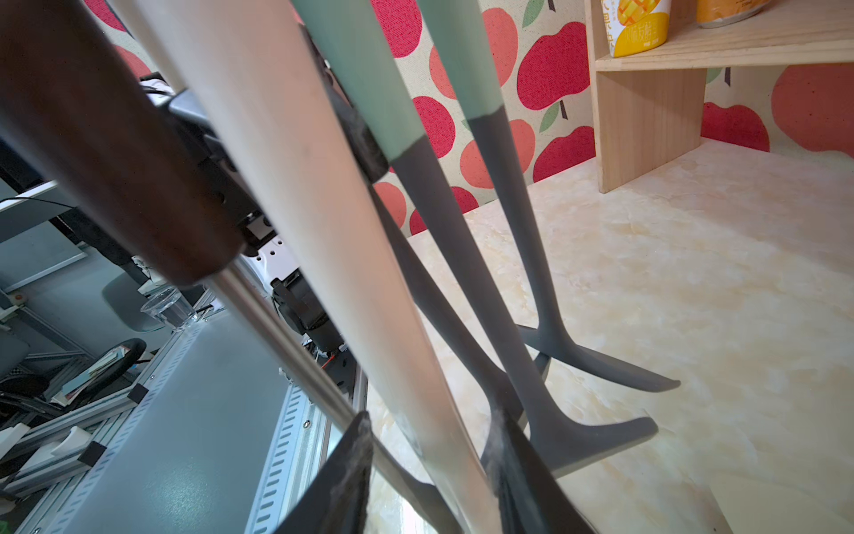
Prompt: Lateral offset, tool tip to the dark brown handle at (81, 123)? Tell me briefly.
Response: 5.2 centimeters to the left.

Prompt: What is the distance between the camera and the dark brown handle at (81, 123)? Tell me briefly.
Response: Roughly 4.4 centimeters.

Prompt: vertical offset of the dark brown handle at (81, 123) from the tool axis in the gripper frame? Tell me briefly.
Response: Target offset 8.5 centimeters up.

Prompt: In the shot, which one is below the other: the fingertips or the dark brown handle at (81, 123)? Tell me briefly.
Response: In the shot, the fingertips are below the dark brown handle at (81, 123).

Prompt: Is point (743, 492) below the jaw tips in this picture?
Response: Yes.

